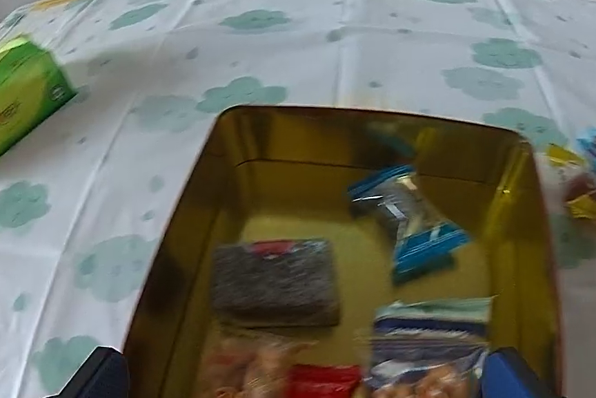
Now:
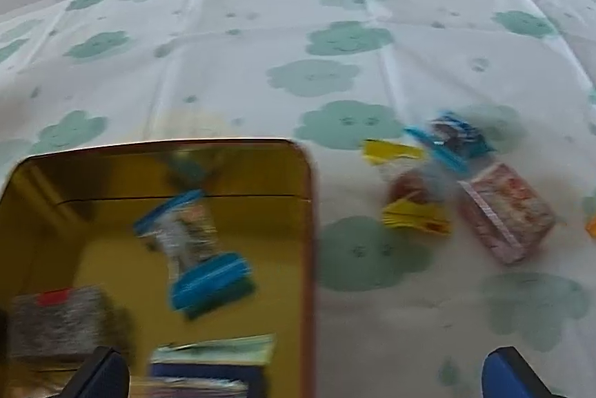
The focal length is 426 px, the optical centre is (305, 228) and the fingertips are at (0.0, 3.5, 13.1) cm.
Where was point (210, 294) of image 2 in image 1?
[431, 258]
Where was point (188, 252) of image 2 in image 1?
[415, 218]
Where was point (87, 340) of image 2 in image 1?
[321, 290]
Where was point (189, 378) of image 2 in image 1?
[431, 330]
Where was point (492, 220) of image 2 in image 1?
out of view
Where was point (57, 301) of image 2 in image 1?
[278, 251]
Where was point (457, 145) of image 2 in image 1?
out of view
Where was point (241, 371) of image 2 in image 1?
[471, 328]
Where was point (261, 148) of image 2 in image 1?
[484, 132]
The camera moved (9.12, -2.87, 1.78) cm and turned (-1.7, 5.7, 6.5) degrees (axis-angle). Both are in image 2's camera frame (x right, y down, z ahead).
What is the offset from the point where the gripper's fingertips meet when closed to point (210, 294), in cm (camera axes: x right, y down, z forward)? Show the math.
Same point in image 1: (431, 258)
Lens distortion: small
Corrected for the turn = (431, 258) rotated by (1.7, -5.7, -6.5) degrees = (388, 233)
Disparity in x = 388 - 210 = 178 px
Pixels from centre = 388 - 305 = 83 px
Depth = (focal length · move right - pixels from centre · move ahead) / disparity = (426 · 9.12 - 83 · 1.78) / 178 = (3885.12 - 147.74) / 178 = 3737.38 / 178 = 21.0 cm
Right of the camera = (x - centre x) · depth / focal length = (210 - 305) · 21.0 / 426 = -4.7 cm
Down from the camera = (y - centre y) · depth / focal length = (294 - 228) · 21.0 / 426 = 3.3 cm
From the fingertips = (right, down, depth) - fingertips = (-4.7, 3.3, 21.0) - (0.0, 3.5, 13.1) = (-4.7, -0.2, 7.9) cm
Is that point where the fingertips would close? no
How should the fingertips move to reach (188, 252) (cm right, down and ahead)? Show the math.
Same point in image 1: (415, 218)
Lens distortion: small
Corrected for the turn = (415, 218) rotated by (1.7, -5.7, -6.5) degrees = (369, 196)
Disparity in x = 369 - 188 = 181 px
Pixels from centre = 369 - 305 = 64 px
Depth = (focal length · move right - pixels from centre · move ahead) / disparity = (426 · 9.12 - 64 · 1.78) / 181 = (3885.12 - 113.92) / 181 = 3771.2 / 181 = 20.8 cm
Right of the camera ≈ -5.9 cm
Down from the camera ≈ 1.2 cm
From the fingertips = (right, down, depth) - fingertips = (-5.9, 1.2, 20.8) - (0.0, 3.5, 13.1) = (-5.9, -2.3, 7.7) cm
Is that point where the fingertips would close? no
